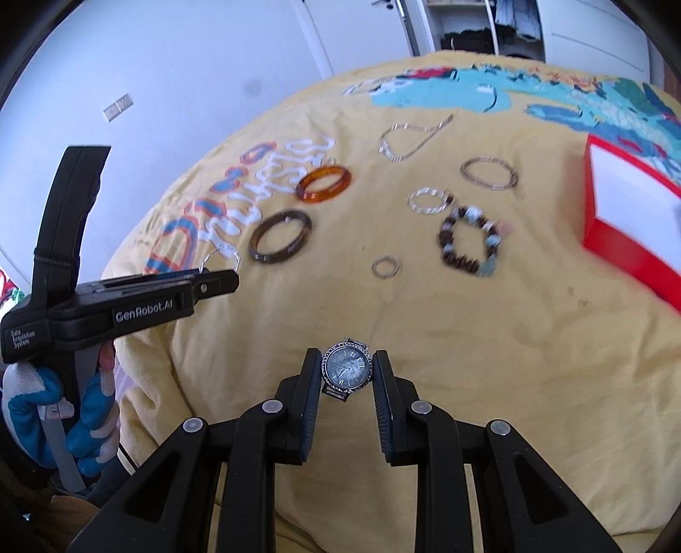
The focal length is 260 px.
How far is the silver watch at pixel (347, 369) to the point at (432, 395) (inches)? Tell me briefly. Straight line: 2.5 inches.
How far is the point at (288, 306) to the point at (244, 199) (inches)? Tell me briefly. Straight line: 8.5 inches.
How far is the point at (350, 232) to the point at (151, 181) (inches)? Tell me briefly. Straight line: 56.2 inches.
